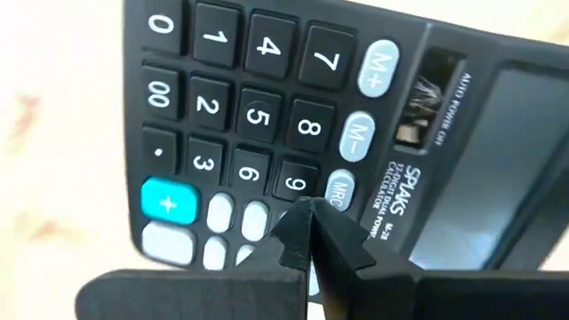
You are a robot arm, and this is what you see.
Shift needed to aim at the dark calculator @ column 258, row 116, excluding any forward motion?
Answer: Left 0.020 m and up 0.036 m
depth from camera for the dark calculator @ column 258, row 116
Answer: Approx. 0.101 m
